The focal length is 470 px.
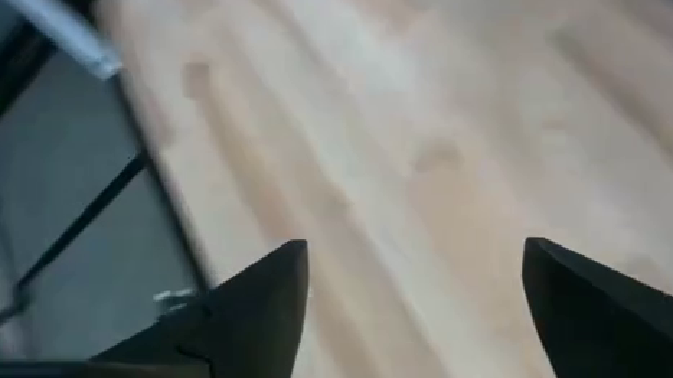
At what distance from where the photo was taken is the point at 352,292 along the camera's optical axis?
33.8 centimetres

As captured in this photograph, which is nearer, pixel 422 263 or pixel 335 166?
pixel 422 263

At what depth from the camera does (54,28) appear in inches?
20.08

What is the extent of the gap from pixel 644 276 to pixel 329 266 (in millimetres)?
205

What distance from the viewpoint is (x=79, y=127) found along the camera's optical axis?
0.549 metres

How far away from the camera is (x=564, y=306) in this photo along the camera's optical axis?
9.2cm

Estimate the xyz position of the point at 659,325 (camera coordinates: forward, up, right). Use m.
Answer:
(0.064, -0.020, 0.047)

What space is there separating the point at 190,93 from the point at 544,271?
1.368ft

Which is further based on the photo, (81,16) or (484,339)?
(81,16)

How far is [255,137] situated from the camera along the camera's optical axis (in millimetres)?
408

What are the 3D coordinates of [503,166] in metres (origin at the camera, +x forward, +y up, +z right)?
(0.293, 0.014, 0.107)

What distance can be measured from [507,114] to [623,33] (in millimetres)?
82

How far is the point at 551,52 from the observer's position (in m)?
0.288

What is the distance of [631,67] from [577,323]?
23.8 centimetres

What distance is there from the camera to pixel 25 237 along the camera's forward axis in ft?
6.938

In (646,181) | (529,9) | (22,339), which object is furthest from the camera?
(22,339)

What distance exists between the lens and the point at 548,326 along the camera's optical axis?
0.099m

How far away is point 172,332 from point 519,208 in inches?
10.09

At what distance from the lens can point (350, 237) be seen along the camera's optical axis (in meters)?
0.345

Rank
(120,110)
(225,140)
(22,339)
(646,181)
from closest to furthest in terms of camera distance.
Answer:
1. (646,181)
2. (225,140)
3. (120,110)
4. (22,339)

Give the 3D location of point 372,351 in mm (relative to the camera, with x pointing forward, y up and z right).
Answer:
(323, -111, 25)

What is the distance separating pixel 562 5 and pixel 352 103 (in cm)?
16.0

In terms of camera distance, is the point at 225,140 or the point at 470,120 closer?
the point at 470,120
